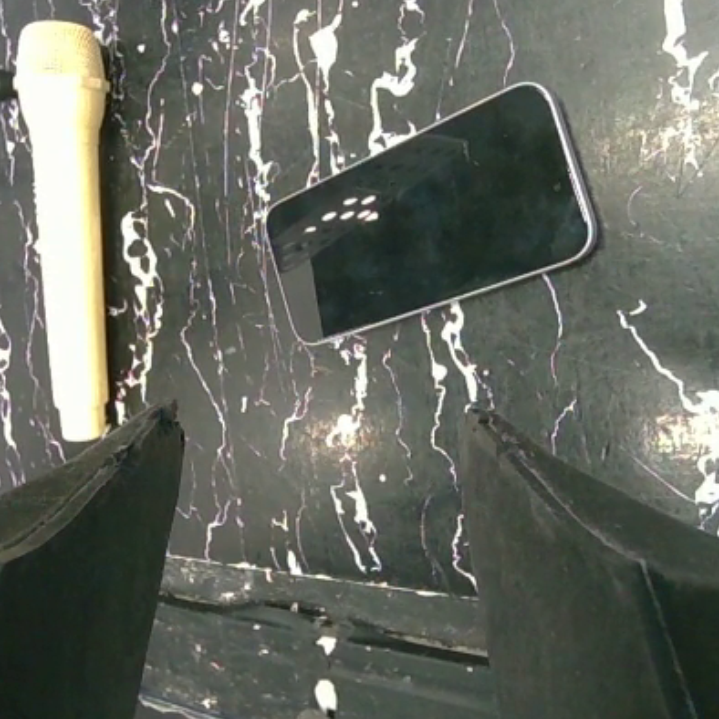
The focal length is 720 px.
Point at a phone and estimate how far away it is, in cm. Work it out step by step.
Position in the image: (473, 207)
Opposite edges: (402, 143), (453, 298)
Span in the image = √((453 - 402)² + (298 - 143)²) = 163 px
Real span ≈ 6.9 cm
Distance from the camera = focal length × real span / span in the image = 720 × 6.9 / 163 = 30.5 cm
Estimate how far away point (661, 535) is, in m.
0.081
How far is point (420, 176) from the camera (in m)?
0.298
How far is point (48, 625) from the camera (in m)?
0.077
